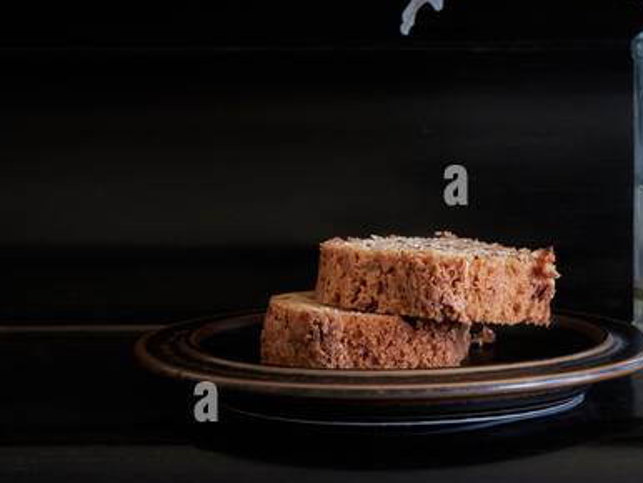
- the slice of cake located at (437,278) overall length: 8.4 centimeters
